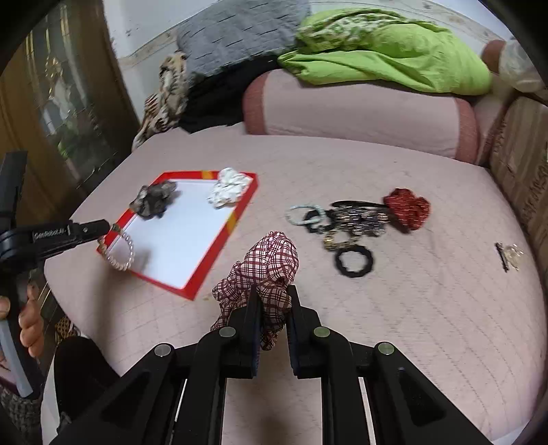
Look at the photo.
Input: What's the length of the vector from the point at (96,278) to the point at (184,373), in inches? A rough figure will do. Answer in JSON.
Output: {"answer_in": 16}
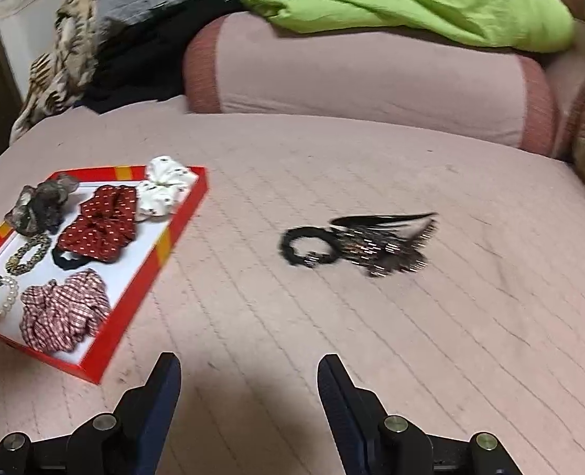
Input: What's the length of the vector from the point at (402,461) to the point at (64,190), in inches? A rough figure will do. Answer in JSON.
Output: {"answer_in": 16}
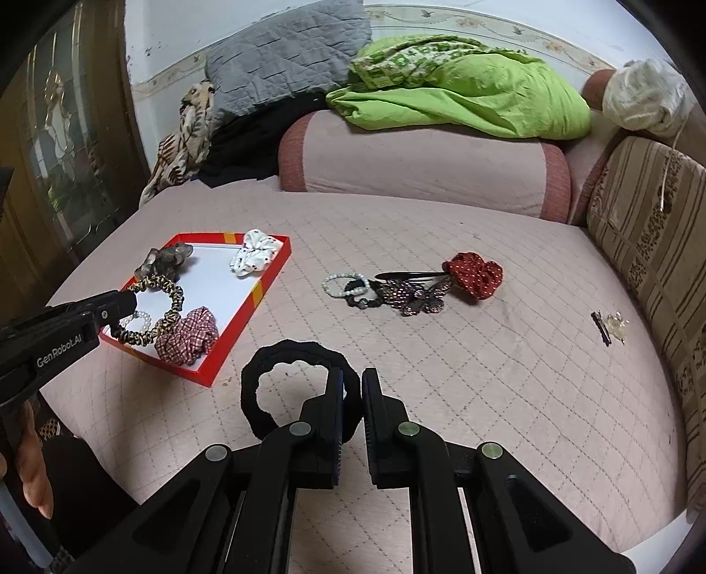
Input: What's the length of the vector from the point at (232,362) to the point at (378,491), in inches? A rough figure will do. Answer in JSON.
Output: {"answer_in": 8}
